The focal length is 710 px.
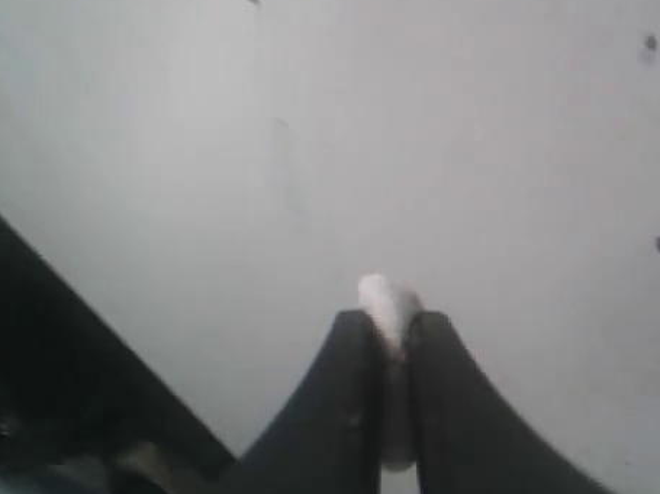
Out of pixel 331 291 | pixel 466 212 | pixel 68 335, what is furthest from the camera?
pixel 68 335

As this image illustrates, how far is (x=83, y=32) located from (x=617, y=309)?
6.74 inches

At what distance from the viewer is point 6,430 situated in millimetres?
337

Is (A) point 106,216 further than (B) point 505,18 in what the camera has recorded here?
Yes

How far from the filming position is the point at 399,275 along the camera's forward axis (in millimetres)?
198

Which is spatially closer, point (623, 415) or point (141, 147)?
point (623, 415)

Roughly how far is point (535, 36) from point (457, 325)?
83 mm

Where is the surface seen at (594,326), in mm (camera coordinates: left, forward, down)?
(-63, 171, 19)

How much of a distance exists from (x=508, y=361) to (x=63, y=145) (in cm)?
16.6

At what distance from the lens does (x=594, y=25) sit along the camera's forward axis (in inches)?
5.36

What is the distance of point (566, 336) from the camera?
0.579ft

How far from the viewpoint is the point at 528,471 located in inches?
2.89

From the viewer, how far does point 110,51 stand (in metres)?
0.216

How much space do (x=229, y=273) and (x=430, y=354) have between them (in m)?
0.145

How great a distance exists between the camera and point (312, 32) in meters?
0.174

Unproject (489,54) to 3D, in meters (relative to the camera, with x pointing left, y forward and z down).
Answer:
(-0.035, 0.152, -0.042)

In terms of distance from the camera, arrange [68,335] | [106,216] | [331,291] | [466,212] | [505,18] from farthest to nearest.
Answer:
1. [68,335]
2. [106,216]
3. [331,291]
4. [466,212]
5. [505,18]

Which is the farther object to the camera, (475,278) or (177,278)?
(177,278)

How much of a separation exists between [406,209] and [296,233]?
0.040 m

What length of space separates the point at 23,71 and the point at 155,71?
0.204ft

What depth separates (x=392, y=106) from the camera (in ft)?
0.564

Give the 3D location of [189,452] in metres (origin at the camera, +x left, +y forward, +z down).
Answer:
(0.056, 0.304, 0.082)

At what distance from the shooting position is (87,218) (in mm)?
266
